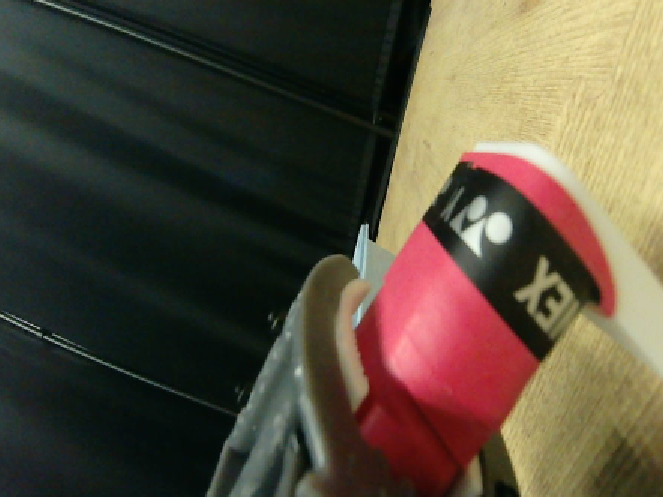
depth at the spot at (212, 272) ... 68.4 cm
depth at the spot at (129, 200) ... 67.5 cm
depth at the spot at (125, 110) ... 66.5 cm
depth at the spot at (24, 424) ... 66.5 cm
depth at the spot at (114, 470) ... 66.1 cm
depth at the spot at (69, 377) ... 67.8 cm
